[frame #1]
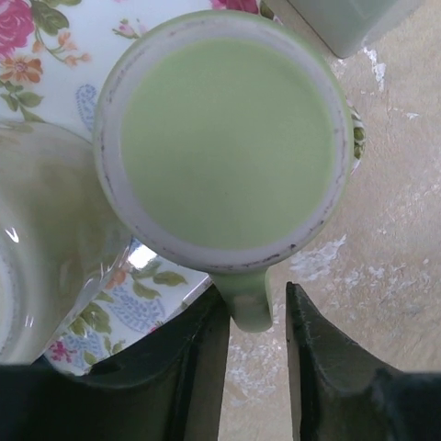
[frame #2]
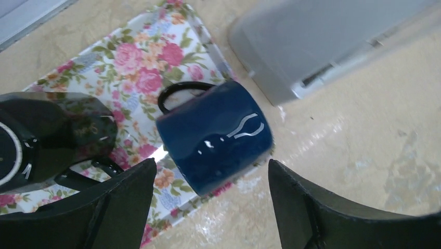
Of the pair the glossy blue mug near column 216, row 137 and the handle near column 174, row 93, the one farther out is the handle.
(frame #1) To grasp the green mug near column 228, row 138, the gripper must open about 2.2 in.
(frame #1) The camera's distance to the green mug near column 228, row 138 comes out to 3.3 in.
